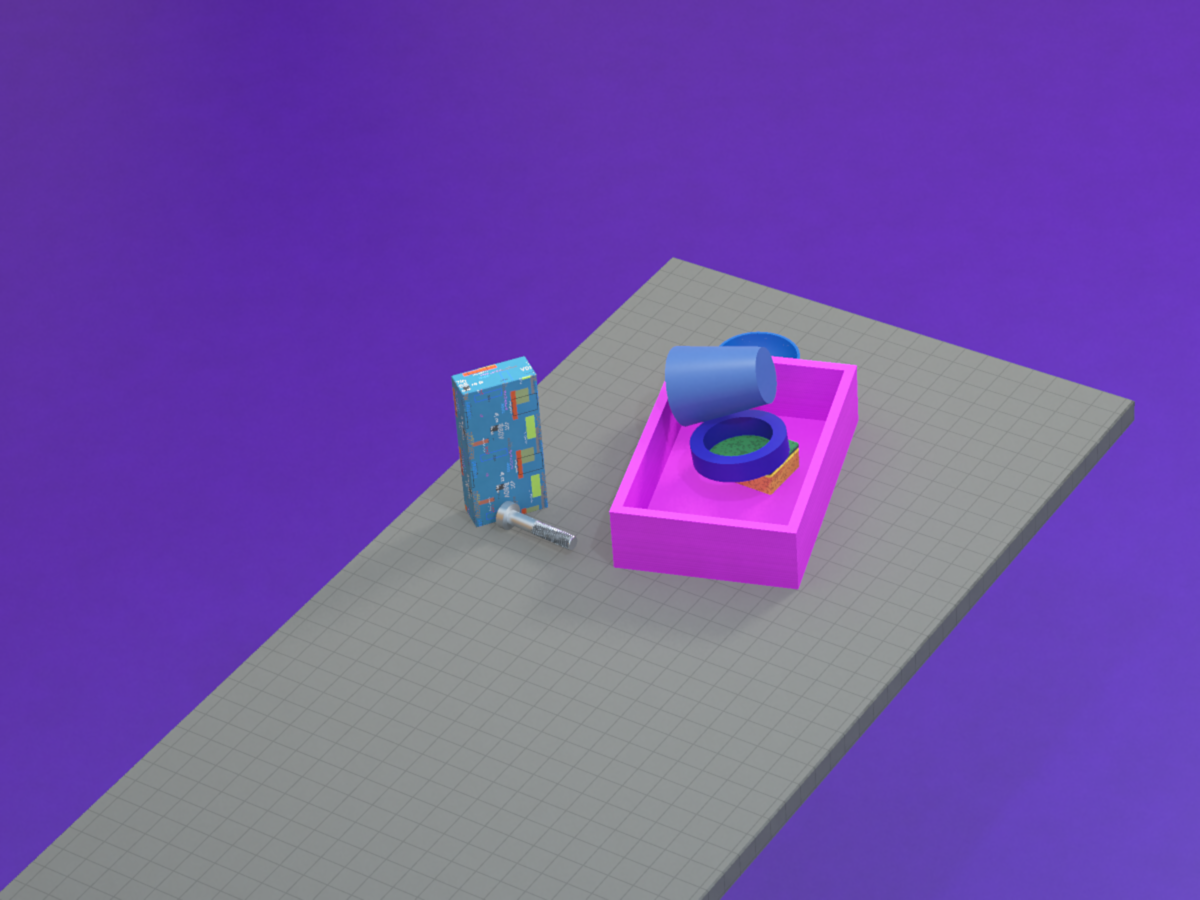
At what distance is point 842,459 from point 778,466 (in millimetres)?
105

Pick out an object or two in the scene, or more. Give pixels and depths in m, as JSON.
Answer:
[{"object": "box", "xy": [499, 439], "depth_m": 4.239}]

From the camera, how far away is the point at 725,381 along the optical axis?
4262 mm

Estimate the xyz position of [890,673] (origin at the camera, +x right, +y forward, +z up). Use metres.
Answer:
(0.295, 4.061, -0.227)

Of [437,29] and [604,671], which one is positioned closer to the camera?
[604,671]

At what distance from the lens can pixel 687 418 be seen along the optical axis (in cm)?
429.4

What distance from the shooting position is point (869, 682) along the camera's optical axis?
4.052 metres

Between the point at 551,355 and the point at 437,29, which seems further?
the point at 437,29

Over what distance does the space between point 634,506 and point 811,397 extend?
0.273 meters

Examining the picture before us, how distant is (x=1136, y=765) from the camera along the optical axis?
4.859 meters

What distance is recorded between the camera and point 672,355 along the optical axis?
4.293 metres

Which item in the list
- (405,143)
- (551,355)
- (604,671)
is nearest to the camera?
(604,671)

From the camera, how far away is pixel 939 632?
4.124m

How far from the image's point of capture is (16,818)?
4.909 m

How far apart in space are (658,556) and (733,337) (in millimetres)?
385

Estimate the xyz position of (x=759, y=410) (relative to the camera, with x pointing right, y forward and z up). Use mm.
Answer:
(172, 4322, 43)

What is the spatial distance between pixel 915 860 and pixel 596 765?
2.880 ft

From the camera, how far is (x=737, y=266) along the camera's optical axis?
5.765 metres
